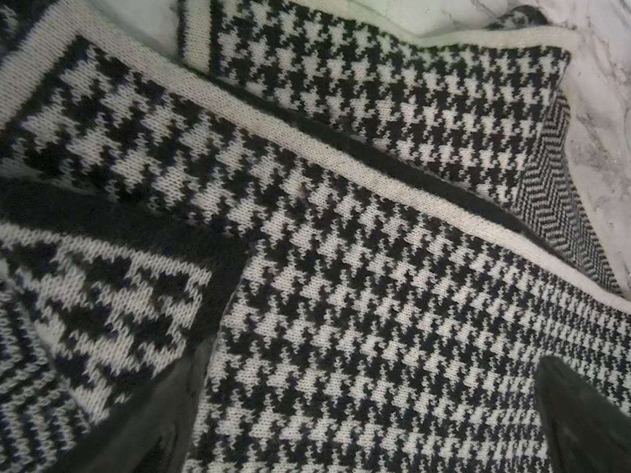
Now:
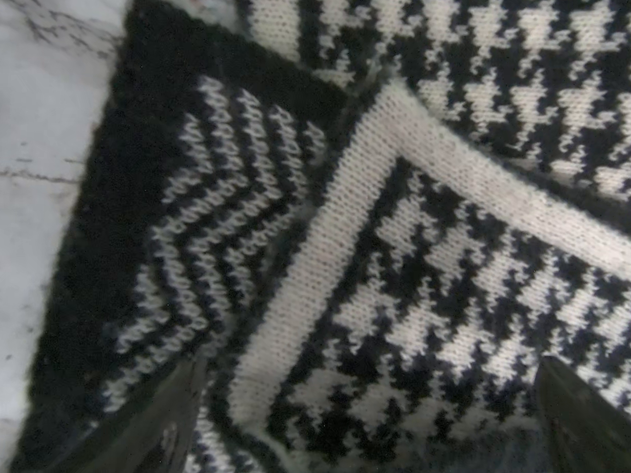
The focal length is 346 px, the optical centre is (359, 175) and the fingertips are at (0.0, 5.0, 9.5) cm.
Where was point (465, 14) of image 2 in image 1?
[299, 58]
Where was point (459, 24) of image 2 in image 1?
[296, 63]
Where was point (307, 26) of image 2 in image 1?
[214, 55]
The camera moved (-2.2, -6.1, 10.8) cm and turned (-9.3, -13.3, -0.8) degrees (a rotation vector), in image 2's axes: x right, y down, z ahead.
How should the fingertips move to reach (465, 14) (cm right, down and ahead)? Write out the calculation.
In image 1: (299, 58)
Lens distortion: small
Corrected for the turn = (299, 58) rotated by (9.3, 13.3, 0.8) degrees = (381, -7)
Parallax in x = 381 - 465 = -84 px
Pixels from centre = 381 - 359 = 22 px
Depth = (focal length · move right - pixels from centre · move ahead) / parallax = (346 · (-2.2) - 22 · 10.8) / (-84) = (-761.2 - 237.6) / (-84) = -998.8 / (-84) = 11.9 cm
Right of the camera ≈ 3.6 cm
Down from the camera ≈ -5.2 cm
From the fingertips = (right, down, depth) - fingertips = (3.6, -5.2, 11.9) - (0.0, 5.0, 9.5) = (3.6, -10.2, 2.4) cm
Is that point where the fingertips would close? no
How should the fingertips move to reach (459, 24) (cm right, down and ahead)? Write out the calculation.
In image 1: (296, 63)
Lens distortion: small
Corrected for the turn = (296, 63) rotated by (9.3, 13.3, 0.8) degrees = (378, -1)
Parallax in x = 378 - 459 = -81 px
Pixels from centre = 378 - 359 = 19 px
Depth = (focal length · move right - pixels from centre · move ahead) / parallax = (346 · (-2.2) - 19 · 10.8) / (-81) = (-761.2 - 205.2) / (-81) = -966.4 / (-81) = 11.9 cm
Right of the camera ≈ 3.4 cm
Down from the camera ≈ -4.9 cm
From the fingertips = (right, down, depth) - fingertips = (3.4, -4.9, 11.9) - (0.0, 5.0, 9.5) = (3.4, -9.9, 2.4) cm
Is that point where the fingertips would close? no
